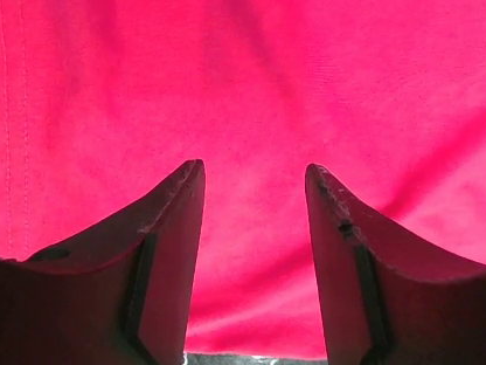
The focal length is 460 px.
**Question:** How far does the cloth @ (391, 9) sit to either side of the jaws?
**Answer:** 50 millimeters right

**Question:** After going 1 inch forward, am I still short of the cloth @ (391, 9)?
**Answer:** yes

